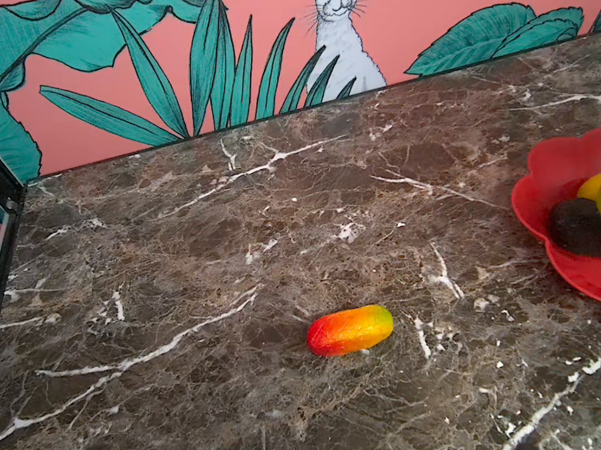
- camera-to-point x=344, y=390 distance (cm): 35.5
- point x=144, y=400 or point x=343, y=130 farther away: point x=343, y=130
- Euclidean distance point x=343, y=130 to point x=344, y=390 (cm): 35.7
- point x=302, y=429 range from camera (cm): 33.8
